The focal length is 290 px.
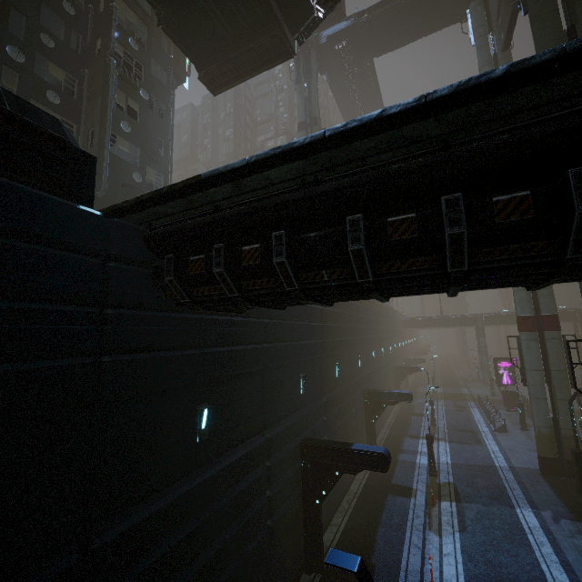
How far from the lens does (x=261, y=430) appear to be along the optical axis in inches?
406

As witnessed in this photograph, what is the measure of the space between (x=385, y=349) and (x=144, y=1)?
3846cm

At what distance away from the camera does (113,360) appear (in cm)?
565

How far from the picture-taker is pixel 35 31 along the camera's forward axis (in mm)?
13766

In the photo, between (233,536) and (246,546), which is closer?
(233,536)

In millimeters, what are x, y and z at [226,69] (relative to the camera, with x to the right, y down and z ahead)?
(-3914, -13519, 17766)

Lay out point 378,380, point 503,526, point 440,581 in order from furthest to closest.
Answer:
point 378,380 > point 503,526 > point 440,581

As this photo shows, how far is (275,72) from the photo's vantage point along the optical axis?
55.8m

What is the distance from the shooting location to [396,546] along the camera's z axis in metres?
13.0

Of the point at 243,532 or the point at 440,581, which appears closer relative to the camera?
the point at 243,532

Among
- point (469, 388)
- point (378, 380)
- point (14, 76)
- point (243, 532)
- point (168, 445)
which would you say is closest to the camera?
point (168, 445)

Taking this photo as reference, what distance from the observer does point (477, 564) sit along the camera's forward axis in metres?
11.8

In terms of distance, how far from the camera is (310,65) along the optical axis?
29953mm

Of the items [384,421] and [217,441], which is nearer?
[217,441]

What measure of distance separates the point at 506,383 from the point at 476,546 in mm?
27143

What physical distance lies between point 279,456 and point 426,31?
42394 mm

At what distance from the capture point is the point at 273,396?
11.2m

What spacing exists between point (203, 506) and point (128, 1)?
27760mm

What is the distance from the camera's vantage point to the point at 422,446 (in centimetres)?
2400

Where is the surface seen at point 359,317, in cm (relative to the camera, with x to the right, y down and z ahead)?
(582, 227, 2466)

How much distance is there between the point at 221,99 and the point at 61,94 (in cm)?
5665

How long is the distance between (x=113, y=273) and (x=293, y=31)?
18.3m

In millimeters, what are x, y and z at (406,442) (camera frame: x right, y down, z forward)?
(9932, 13073, 25125)
